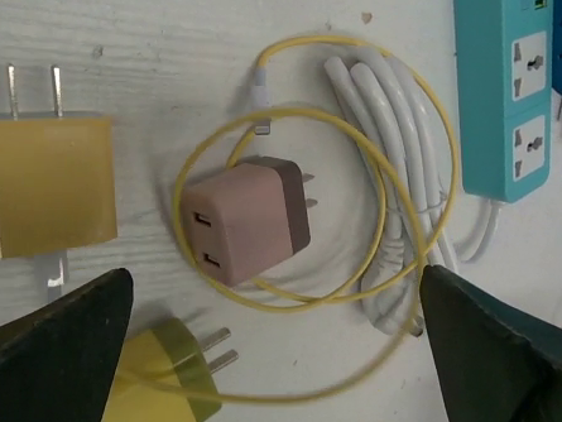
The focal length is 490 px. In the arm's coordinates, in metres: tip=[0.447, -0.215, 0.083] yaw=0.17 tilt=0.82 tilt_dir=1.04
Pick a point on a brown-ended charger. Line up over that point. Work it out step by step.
Brown-ended charger: at (246, 223)
Where the gripper would land: (209, 229)
Error right in the picture: about 0.014 m
Error up in the picture: about 0.001 m
Picture right, in the arm's axes = (cos(yaw), sin(yaw)) = (cos(0.17), sin(0.17)) = (0.986, 0.169)
Picture up, in the arm's axes = (-sin(yaw), cos(yaw)) = (-0.169, 0.986)
Move = error right * picture right + error up * picture up = 0.014 * (0.986, 0.169) + 0.001 * (-0.169, 0.986) = (0.014, 0.003) m
New position = tip + move = (0.447, -0.215) + (0.014, 0.003) = (0.461, -0.212) m
Length of the move = sqrt(0.014^2 + 0.003^2) = 0.014 m
Lined up to begin with (within 0.02 m)? 0.014 < 0.02, so yes
